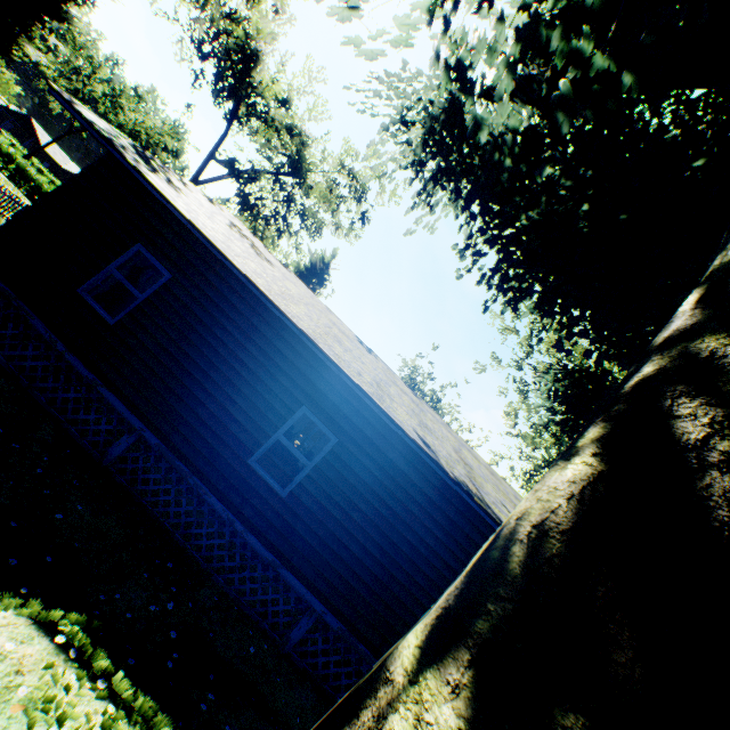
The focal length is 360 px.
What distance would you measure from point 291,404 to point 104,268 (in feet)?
16.0

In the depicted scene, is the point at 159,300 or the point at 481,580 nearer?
the point at 481,580

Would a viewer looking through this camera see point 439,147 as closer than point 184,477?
No

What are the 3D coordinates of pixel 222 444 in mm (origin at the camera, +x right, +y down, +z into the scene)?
(-2883, 1609, 7410)

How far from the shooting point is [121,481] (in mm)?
7121

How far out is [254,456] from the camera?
7.43m

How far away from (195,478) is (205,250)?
190 inches

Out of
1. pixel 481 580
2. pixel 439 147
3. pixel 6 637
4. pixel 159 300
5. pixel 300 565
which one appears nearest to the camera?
pixel 481 580

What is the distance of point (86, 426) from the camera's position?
7902mm

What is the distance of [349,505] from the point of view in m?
7.52

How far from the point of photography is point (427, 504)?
25.3 ft

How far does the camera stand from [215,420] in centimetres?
747

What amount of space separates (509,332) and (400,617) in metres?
27.1

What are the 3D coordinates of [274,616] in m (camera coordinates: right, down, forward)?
(-1.93, 5.34, 7.75)

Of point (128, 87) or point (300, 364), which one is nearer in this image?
point (300, 364)

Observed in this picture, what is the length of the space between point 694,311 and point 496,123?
278 inches

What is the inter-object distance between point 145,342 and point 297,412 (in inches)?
135

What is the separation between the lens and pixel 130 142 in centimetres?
866

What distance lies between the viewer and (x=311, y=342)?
6.71m

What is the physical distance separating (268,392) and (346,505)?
2842 mm

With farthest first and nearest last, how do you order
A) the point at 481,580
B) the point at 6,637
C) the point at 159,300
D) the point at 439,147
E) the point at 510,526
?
the point at 439,147, the point at 159,300, the point at 6,637, the point at 510,526, the point at 481,580

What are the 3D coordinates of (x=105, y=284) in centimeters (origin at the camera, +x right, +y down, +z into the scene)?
(-766, -237, 1077)

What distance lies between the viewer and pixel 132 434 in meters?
7.23
